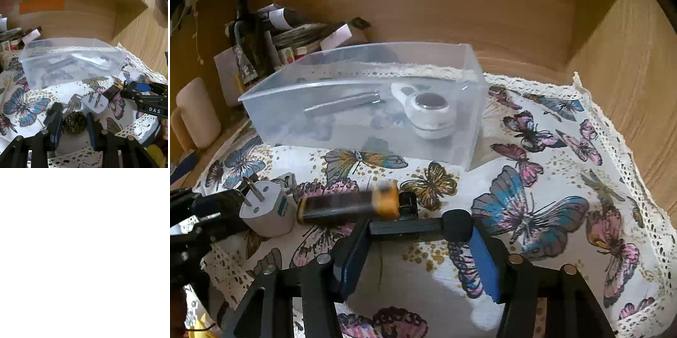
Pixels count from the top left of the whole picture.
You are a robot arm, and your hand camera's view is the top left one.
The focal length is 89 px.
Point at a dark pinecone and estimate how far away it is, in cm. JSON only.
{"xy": [74, 122], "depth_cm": 11.1}
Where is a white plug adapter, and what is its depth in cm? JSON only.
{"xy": [95, 104], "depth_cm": 12.8}
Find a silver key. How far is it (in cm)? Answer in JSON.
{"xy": [73, 102], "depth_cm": 16.1}
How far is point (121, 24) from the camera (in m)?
0.34
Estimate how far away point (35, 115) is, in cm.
13.5
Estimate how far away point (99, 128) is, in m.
0.08
